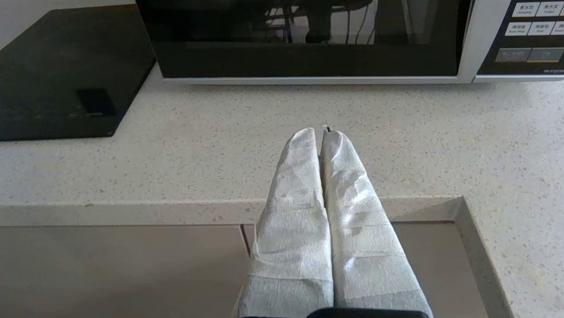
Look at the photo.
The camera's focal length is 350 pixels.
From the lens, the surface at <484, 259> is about 0.303m away.
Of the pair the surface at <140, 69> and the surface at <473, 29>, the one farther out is the surface at <140, 69>.
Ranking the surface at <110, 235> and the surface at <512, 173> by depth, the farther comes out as the surface at <110, 235>.
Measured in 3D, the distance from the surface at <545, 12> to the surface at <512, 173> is 0.174m.
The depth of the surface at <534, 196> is 0.335m.
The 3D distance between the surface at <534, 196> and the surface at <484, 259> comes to 0.092m.
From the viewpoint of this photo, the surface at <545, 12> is 0.361m away.
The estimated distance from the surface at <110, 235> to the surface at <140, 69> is 0.271m.
